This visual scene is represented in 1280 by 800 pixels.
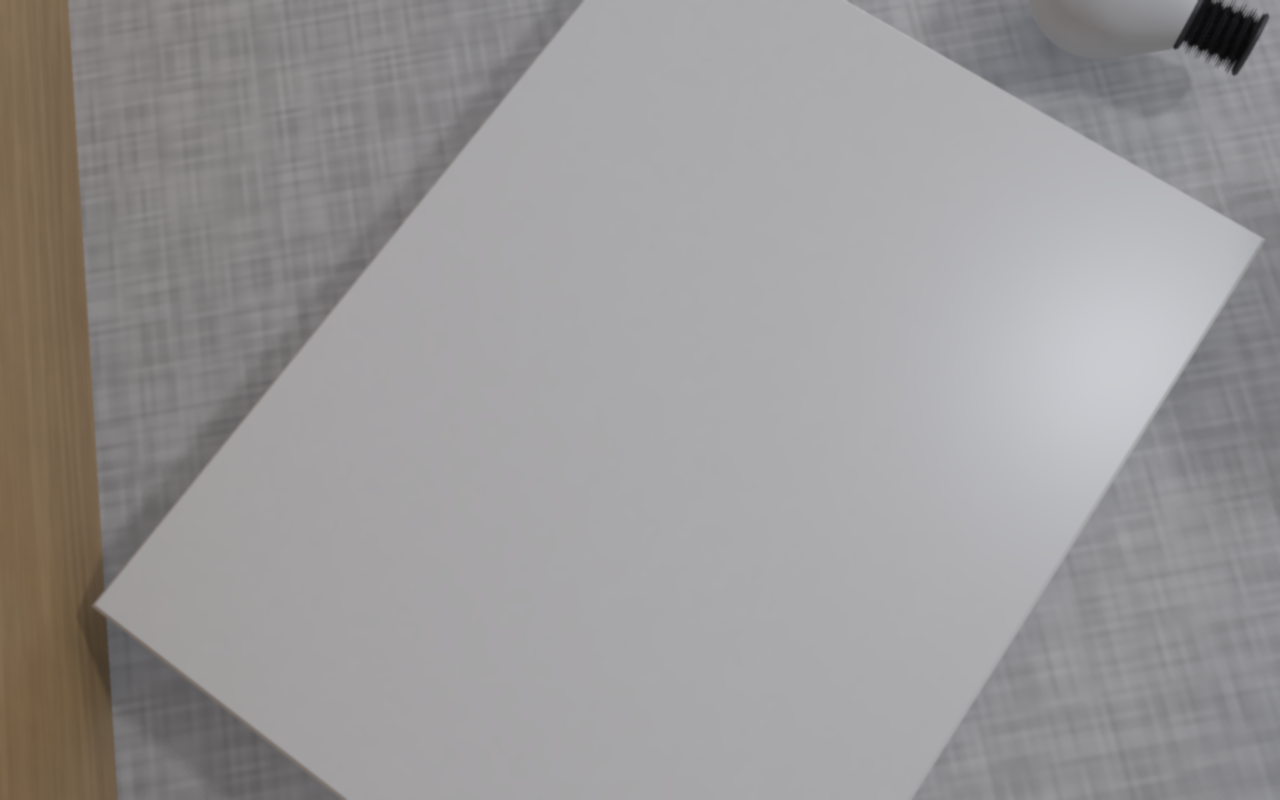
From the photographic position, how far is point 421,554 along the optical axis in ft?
1.07

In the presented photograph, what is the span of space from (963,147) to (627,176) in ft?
0.27

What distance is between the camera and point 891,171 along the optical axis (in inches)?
13.77

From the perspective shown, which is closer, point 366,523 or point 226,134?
point 366,523

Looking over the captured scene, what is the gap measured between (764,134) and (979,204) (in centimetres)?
5.4

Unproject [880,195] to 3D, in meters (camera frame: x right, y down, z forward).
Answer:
(0.057, -0.049, 0.348)

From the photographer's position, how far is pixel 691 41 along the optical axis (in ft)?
1.19

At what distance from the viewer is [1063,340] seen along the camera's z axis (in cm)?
33.5

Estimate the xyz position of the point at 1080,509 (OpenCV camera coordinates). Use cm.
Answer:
(9.7, 2.4, 32.3)

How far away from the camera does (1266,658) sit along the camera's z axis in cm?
33.5

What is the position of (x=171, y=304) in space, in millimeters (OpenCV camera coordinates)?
(-120, -24, 374)

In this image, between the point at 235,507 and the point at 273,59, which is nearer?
the point at 235,507

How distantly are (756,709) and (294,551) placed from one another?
0.355 feet

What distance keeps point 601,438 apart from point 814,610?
61 mm

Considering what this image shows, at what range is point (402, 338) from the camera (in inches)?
13.48

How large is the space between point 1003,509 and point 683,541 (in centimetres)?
7.1

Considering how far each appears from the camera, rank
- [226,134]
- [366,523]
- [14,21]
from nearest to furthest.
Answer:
[366,523], [14,21], [226,134]

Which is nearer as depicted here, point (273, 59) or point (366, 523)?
point (366, 523)

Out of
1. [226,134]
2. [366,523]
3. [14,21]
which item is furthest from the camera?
[226,134]

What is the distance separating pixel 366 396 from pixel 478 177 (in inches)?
2.38

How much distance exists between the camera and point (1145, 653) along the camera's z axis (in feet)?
1.10

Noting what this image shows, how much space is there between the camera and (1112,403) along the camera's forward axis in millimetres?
330

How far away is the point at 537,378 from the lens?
33.8cm
